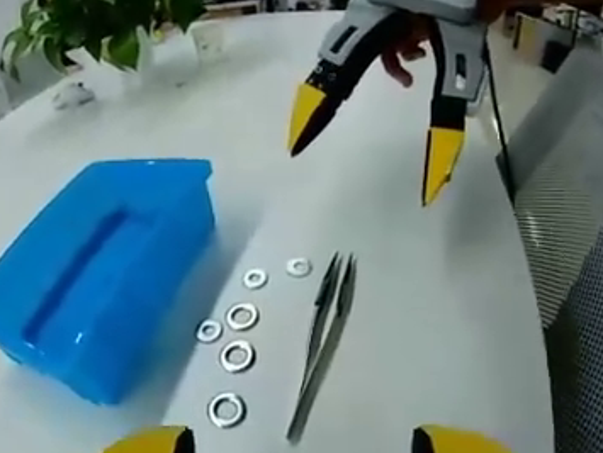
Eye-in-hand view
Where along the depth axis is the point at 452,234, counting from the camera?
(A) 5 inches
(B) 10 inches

B

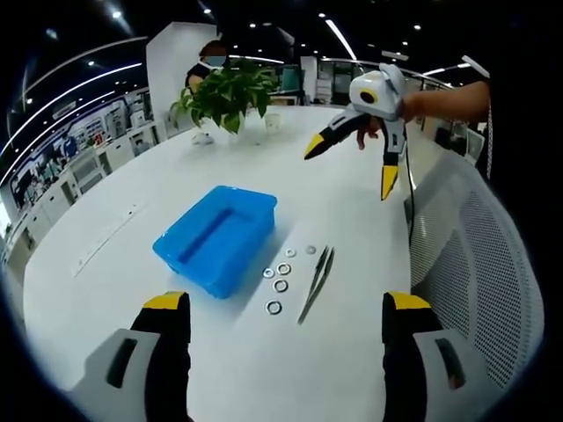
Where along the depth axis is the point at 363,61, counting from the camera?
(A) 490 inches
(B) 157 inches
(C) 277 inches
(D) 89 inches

B

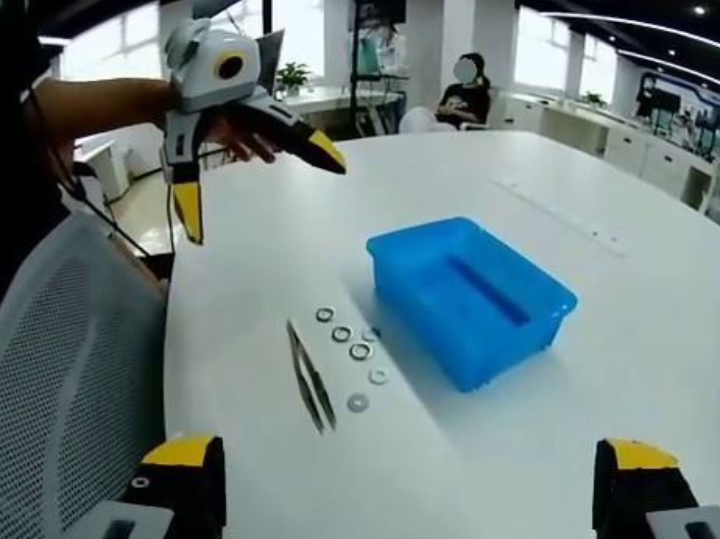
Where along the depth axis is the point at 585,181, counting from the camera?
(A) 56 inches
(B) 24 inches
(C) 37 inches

B

